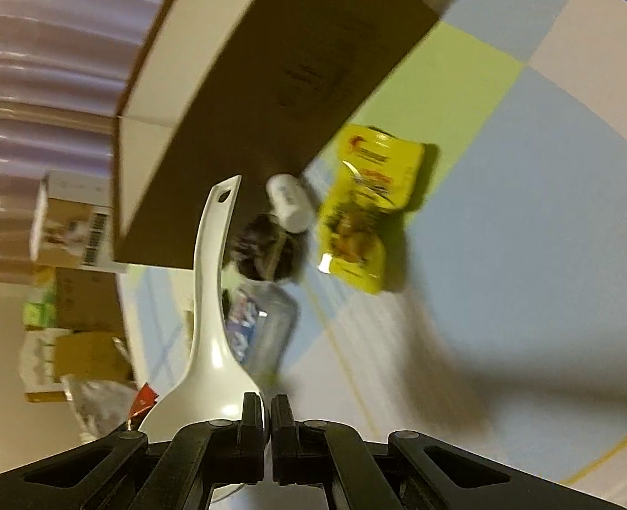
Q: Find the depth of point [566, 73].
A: 17.7 centimeters
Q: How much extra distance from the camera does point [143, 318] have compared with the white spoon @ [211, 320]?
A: 47.5 centimeters
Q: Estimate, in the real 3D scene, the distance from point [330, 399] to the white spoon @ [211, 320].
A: 15.4 centimeters
